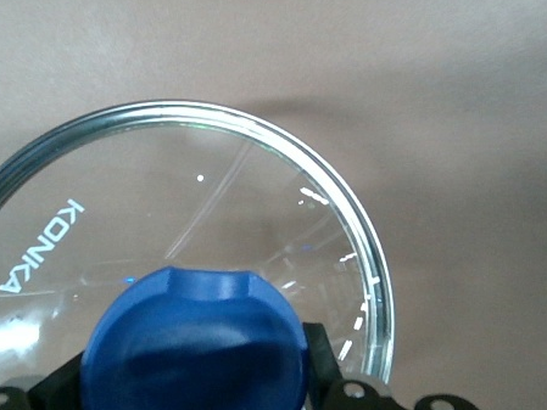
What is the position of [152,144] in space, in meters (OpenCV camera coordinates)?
(-0.068, -0.034, 0.260)

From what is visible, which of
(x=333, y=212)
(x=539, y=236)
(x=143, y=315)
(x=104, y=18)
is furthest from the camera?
(x=539, y=236)

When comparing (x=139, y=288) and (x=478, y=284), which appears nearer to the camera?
(x=139, y=288)

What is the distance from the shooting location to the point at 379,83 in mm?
269

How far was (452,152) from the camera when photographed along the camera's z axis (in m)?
0.280

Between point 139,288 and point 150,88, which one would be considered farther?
point 150,88

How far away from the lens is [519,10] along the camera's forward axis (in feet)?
0.856

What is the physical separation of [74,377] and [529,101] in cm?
27.0

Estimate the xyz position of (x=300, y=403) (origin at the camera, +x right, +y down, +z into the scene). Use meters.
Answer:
(0.007, 0.054, 0.132)

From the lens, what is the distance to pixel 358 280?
0.667ft

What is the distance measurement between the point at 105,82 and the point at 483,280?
25.8 centimetres

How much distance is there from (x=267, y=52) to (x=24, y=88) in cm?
14.2

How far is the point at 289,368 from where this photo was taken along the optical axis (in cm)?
13.0

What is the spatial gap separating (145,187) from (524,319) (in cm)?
25.0

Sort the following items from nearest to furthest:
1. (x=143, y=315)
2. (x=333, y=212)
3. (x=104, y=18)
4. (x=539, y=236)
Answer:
(x=143, y=315)
(x=333, y=212)
(x=104, y=18)
(x=539, y=236)

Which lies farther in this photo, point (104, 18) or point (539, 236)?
point (539, 236)

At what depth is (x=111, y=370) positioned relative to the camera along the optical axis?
0.402 ft

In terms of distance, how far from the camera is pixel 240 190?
0.915ft

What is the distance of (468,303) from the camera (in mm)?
306

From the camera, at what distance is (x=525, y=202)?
29.0cm

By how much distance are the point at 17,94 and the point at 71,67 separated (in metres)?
0.036

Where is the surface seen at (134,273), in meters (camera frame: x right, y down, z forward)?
(-0.080, 0.039, 0.269)
